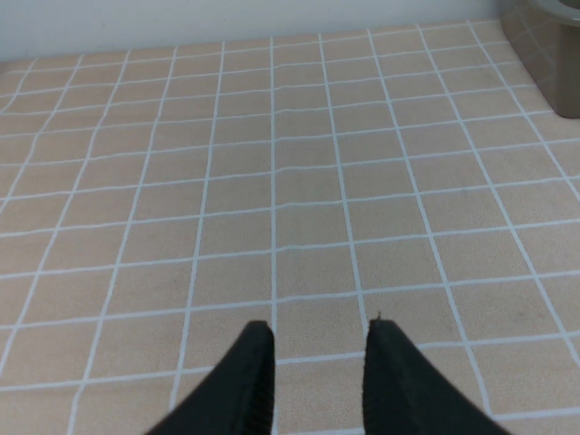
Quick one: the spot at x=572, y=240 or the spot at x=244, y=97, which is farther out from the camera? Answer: The spot at x=244, y=97.
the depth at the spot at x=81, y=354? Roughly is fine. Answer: Approximately 287 millimeters.
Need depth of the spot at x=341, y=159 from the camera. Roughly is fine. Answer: Approximately 388 millimeters.
